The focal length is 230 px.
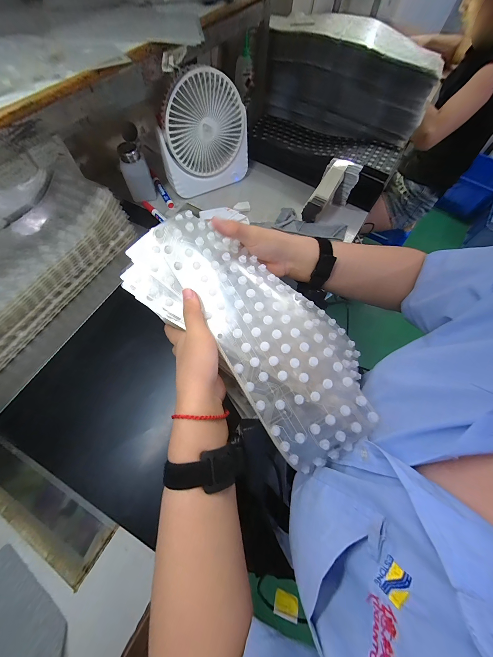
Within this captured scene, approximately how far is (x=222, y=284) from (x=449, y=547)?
0.262 metres

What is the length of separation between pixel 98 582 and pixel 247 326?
1.150ft

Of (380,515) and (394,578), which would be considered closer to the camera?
(394,578)

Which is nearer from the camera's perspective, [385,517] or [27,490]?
[385,517]

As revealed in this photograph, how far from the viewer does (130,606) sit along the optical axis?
0.259m

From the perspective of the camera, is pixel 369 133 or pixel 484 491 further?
pixel 369 133

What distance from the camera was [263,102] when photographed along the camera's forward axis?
643 mm

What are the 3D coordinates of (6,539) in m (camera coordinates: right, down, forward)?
(-0.304, 0.267, 0.287)

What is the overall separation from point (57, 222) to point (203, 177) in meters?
0.318

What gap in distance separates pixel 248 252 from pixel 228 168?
37.6cm

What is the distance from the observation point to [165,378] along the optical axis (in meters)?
0.372

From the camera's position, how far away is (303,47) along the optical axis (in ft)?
1.825

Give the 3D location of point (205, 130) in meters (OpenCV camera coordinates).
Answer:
(-0.083, -0.401, 0.459)

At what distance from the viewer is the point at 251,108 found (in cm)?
66.5

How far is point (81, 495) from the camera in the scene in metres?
0.303

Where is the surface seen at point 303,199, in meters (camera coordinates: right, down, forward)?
(0.149, -0.336, 0.591)

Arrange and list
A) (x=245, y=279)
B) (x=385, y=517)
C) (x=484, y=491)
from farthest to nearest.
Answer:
1. (x=245, y=279)
2. (x=385, y=517)
3. (x=484, y=491)

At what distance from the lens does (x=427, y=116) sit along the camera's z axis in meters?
0.651

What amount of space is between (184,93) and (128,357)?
1.539 ft

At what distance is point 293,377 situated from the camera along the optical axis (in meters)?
0.257

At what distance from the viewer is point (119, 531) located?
0.291m

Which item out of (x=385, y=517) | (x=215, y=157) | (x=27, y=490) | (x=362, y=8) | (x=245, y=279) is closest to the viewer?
(x=385, y=517)
